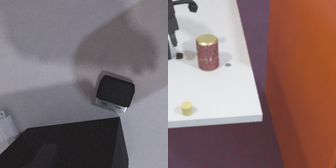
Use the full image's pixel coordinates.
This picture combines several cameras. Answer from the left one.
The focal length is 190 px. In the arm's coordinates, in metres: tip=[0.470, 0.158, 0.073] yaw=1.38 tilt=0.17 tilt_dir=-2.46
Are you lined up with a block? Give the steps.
Block: pixel (79, 164)
Spot straight below the gripper: (124, 106)
Error right in the picture ~ -0.029 m
Error up in the picture ~ -0.021 m
Picture right, in the arm's axes = (cos(yaw), sin(yaw)) = (cos(1.38), sin(1.38)) = (0.190, 0.982)
Picture up, in the arm's axes = (-sin(yaw), cos(yaw)) = (-0.982, 0.190)
Move = error right * picture right + error up * picture up = -0.029 * (0.190, 0.982) + (-0.021) * (-0.982, 0.190) = (0.015, -0.032) m
Target = tip + move = (0.470, 0.158) + (0.015, -0.032) = (0.485, 0.126) m
Distance to move = sqrt(0.015**2 + (-0.032)**2) = 0.035 m
Lined up (within 0.02 m)? 0.035 >= 0.02, so no
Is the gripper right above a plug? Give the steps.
Plug: pixel (115, 93)
Spot straight below the gripper: (124, 106)
Error right in the picture ~ -0.011 m
Error up in the picture ~ 0.013 m
Picture right, in the arm's axes = (cos(yaw), sin(yaw)) = (cos(1.38), sin(1.38)) = (0.190, 0.982)
Picture up, in the arm's axes = (-sin(yaw), cos(yaw)) = (-0.982, 0.190)
Move = error right * picture right + error up * picture up = -0.011 * (0.190, 0.982) + 0.013 * (-0.982, 0.190) = (-0.015, -0.008) m
Target = tip + move = (0.470, 0.158) + (-0.015, -0.008) = (0.455, 0.150) m
Distance to move = sqrt((-0.015)**2 + (-0.008)**2) = 0.017 m
Lined up (within 0.02 m)? 0.017 < 0.02, so yes
